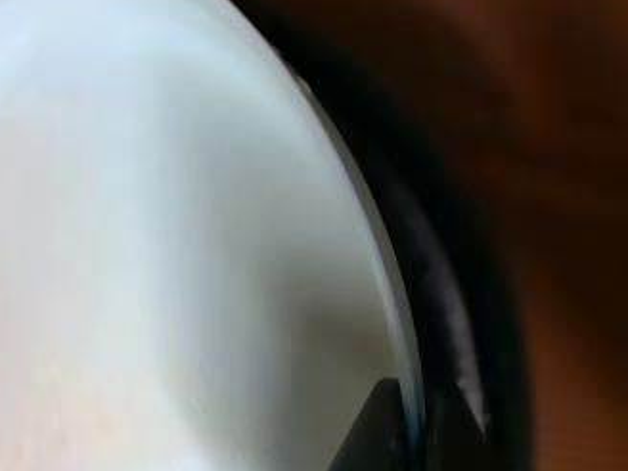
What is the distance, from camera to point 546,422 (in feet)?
0.792

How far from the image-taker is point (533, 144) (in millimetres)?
258

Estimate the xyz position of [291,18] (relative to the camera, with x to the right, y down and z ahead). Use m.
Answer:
(-0.009, -0.093, 0.265)

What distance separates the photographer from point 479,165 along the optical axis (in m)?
0.257

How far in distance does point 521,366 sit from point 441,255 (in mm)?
55

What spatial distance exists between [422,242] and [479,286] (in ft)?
0.093

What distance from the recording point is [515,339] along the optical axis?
9.54 inches

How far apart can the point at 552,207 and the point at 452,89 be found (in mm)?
67

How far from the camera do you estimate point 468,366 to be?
235 millimetres

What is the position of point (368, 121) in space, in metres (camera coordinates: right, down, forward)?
(0.022, -0.045, 0.244)

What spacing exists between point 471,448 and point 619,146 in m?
0.230

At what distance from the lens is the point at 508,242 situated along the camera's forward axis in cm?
25.2

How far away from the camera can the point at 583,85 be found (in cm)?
26.2

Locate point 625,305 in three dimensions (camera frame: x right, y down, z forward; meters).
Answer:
(0.131, 0.030, 0.248)

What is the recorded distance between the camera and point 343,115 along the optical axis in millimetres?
246

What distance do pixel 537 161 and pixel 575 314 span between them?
67mm

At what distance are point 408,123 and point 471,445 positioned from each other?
19.5cm

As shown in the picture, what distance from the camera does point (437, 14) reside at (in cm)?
26.7
